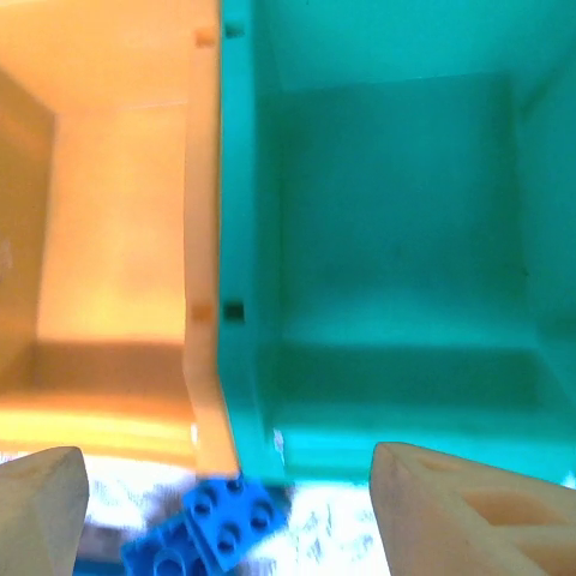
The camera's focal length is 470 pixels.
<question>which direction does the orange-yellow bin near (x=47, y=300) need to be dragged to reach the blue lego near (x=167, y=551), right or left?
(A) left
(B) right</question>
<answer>(B) right</answer>
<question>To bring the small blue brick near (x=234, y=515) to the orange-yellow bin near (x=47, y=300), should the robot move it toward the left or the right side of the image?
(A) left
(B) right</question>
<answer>(A) left</answer>
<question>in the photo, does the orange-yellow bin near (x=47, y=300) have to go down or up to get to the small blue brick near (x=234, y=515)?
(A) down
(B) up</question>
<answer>(A) down</answer>
